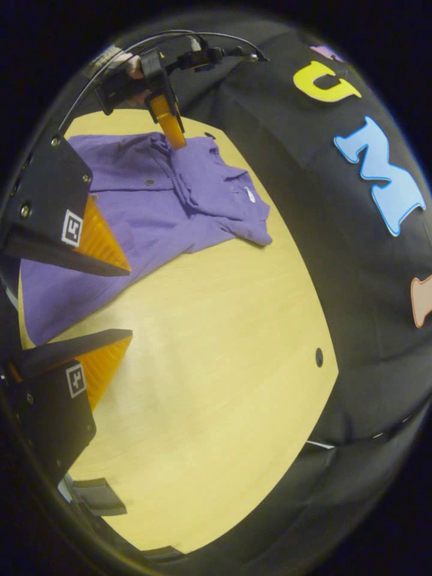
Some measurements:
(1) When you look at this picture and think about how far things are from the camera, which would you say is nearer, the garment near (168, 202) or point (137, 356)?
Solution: Point (137, 356)
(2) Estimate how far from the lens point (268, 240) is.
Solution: 42.7 cm
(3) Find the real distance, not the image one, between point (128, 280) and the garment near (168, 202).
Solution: 17.8 cm
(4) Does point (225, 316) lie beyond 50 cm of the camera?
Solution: No
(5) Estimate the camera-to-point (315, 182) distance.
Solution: 46.9 cm
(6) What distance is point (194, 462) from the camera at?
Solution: 16.7 cm
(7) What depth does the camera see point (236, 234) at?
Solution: 39.3 cm
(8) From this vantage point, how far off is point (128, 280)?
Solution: 21.4 cm
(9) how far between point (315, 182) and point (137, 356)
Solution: 68.2 cm
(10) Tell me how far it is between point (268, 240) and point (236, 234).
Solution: 9.7 cm
